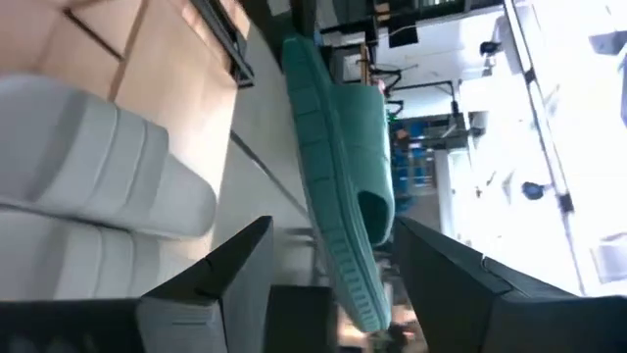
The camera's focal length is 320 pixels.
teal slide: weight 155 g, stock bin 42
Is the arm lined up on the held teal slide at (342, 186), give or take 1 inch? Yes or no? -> Yes
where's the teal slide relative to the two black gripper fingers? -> between them
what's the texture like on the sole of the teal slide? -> ridged, with grooved lines
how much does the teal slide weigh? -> The teal slide weighs 155 g.
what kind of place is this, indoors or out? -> indoors, a cluttered room
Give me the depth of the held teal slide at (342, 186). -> 7 inches
